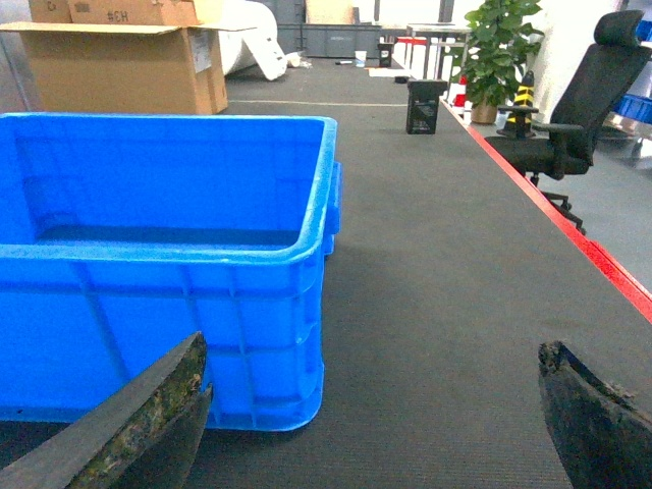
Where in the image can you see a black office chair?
(581, 102)

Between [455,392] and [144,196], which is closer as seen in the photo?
[455,392]

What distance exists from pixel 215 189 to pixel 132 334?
31.0cm

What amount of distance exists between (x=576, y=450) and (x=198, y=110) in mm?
1189

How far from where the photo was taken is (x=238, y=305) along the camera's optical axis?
0.25 m

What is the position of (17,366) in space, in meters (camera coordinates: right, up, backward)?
(-0.224, -0.080, -0.289)

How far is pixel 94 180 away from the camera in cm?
54.6

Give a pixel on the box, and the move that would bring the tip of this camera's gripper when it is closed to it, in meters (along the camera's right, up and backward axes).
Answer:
(154, 317), offset (-0.123, -0.017, -0.158)

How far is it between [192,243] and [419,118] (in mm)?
741

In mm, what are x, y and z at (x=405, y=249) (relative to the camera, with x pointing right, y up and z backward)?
(102, 7, -578)

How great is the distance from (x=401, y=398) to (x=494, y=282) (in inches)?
9.04

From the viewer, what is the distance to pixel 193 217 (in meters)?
0.57

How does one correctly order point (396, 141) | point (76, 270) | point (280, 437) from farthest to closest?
point (396, 141)
point (280, 437)
point (76, 270)

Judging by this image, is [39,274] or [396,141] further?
[396,141]

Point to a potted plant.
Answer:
(499, 52)

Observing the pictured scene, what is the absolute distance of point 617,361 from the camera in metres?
0.39

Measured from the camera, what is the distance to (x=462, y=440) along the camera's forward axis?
31.8cm

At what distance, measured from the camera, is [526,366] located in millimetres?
384

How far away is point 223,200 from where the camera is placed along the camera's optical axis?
551mm

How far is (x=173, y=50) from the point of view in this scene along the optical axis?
3.356ft
